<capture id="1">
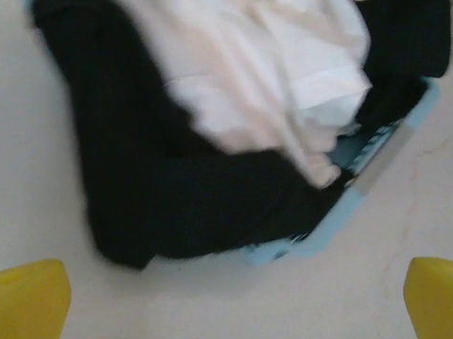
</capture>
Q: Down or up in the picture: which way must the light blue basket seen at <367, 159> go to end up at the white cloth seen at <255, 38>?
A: Up
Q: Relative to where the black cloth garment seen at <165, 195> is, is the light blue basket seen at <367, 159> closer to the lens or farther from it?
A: Farther
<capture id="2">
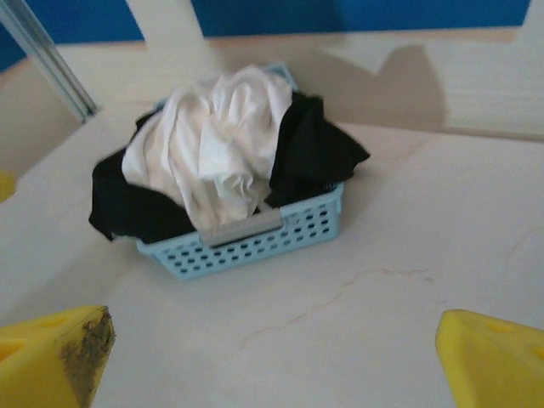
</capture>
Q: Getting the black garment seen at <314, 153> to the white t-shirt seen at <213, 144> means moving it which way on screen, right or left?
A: Left
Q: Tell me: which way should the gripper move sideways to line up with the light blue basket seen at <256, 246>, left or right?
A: Left
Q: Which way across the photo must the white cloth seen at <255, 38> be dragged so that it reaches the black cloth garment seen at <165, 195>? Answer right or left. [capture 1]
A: Left
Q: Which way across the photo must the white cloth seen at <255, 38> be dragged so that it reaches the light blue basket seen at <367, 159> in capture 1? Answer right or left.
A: Right
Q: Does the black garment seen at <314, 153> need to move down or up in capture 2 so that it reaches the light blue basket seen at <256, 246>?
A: Down
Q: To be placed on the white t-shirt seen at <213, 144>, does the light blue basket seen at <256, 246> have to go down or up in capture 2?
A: Up
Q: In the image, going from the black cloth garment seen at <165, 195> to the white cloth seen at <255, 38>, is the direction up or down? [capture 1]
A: Up
